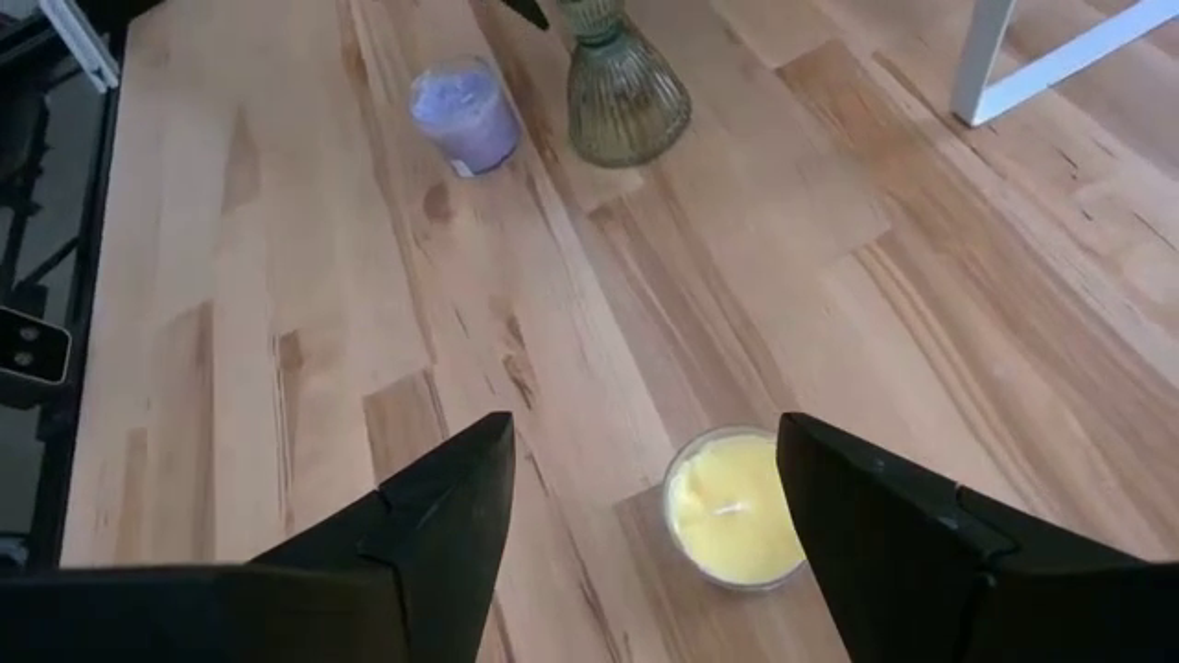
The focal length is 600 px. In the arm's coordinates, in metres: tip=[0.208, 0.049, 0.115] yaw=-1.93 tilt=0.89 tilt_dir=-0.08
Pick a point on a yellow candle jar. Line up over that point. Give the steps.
Yellow candle jar: at (732, 507)
Where the gripper would land: (734, 527)
Error right in the image ≈ 0.000 m
Error up in the image ≈ 0.006 m
Image right, in the arm's axes = (cos(yaw), sin(yaw)) = (cos(-1.93), sin(-1.93)) = (-0.352, -0.936)
Image up, in the arm's axes = (-sin(yaw), cos(yaw)) = (0.936, -0.352)
Move = error right * image right + error up * image up = 0.000 * (-0.352, -0.936) + 0.006 * (0.936, -0.352) = (0.006, -0.002) m
New position = tip + move = (0.208, 0.049) + (0.006, -0.002) = (0.214, 0.047) m
Distance to move = sqrt(0.006^2 + (-0.002)^2) = 0.006 m
Already lined up (within 0.02 m)? 0.006 < 0.02, so yes
